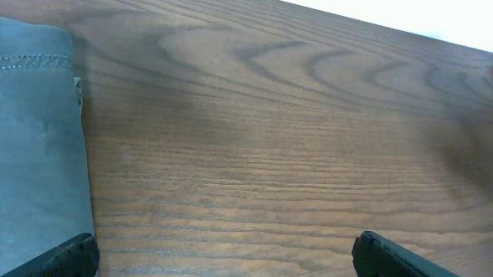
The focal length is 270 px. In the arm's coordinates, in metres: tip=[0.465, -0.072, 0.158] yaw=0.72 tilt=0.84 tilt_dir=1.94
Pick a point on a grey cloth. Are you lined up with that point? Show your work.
Grey cloth: at (25, 206)
Where the gripper would land if lowered vertically: (159, 243)
Gap right in the picture ≈ -0.100 m
Gap up in the picture ≈ 0.024 m
Picture right, in the arm's axes = (cos(yaw), sin(yaw)) = (cos(0.72), sin(0.72)) = (0.752, 0.659)
Picture up, in the arm's axes = (-sin(yaw), cos(yaw)) = (-0.659, 0.752)
Move = gap right * picture right + gap up * picture up = -0.100 * (0.752, 0.659) + 0.024 * (-0.659, 0.752) = (-0.091, -0.048) m
New position = tip + move = (0.465, -0.072) + (-0.091, -0.048) = (0.374, -0.120) m
Distance to move = sqrt((-0.091)^2 + (-0.048)^2) = 0.103 m
Lined up (within 0.02 m)? 0.103 >= 0.02, so no
